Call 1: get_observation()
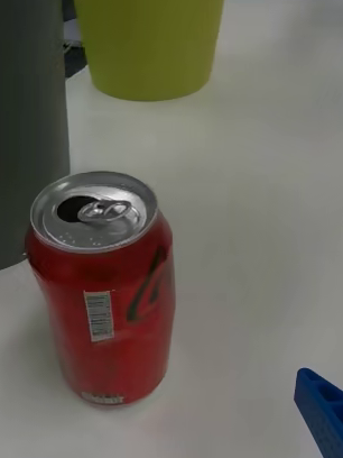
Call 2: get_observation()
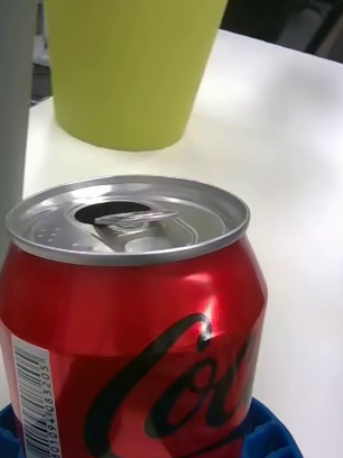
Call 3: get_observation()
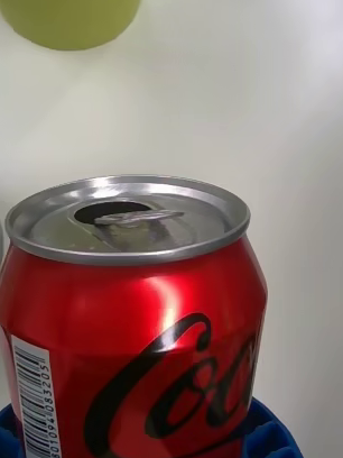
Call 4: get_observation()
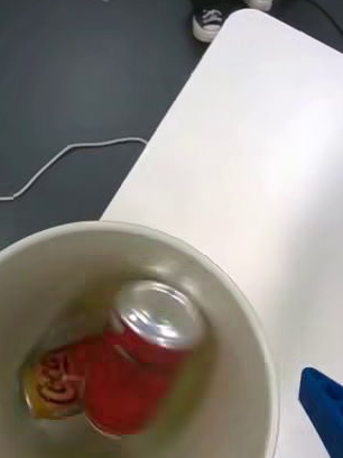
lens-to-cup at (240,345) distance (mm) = 298
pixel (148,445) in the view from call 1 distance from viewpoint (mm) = 234
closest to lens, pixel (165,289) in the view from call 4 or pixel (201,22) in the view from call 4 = pixel (165,289) in the view from call 4
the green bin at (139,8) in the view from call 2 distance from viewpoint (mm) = 382
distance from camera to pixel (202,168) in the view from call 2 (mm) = 483
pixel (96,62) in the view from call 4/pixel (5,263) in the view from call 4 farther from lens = pixel (96,62) in the view from call 4
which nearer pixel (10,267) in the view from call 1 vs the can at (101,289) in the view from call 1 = can at (101,289) in the view from call 1
